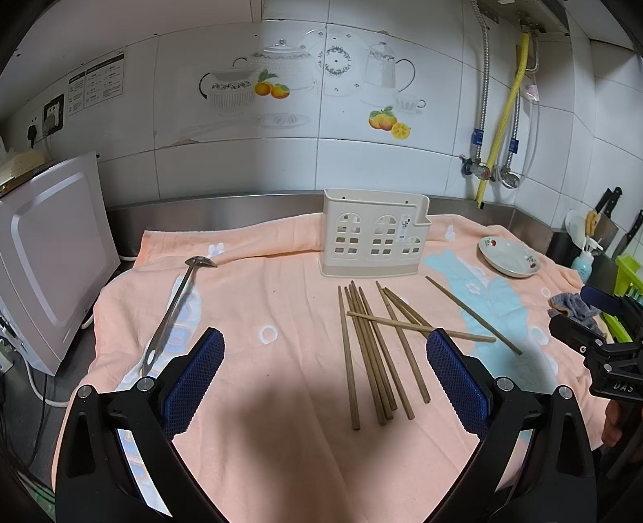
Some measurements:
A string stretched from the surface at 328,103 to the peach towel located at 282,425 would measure 50.4 centimeters.
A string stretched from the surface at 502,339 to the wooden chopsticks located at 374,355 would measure 22.1 centimeters.
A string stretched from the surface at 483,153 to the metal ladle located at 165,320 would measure 76.9 centimeters.
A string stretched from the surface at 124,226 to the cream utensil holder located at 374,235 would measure 50.6 centimeters.
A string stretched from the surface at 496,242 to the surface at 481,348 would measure 40.3 centimeters.
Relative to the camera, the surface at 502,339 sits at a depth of 30.8 centimeters.
